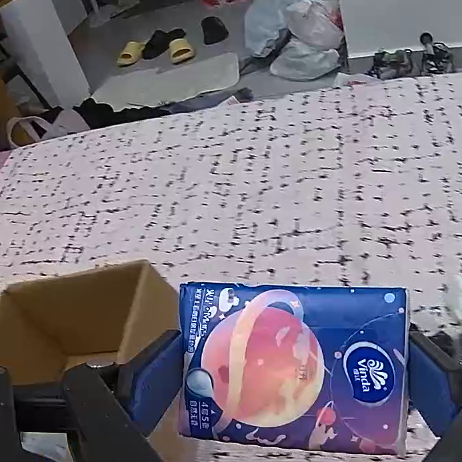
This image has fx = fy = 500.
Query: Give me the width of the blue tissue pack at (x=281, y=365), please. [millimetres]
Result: 56 millimetres
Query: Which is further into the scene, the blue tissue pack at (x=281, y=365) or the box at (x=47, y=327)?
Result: the box
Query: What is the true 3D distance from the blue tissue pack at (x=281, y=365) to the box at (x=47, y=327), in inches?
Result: 13.1 inches
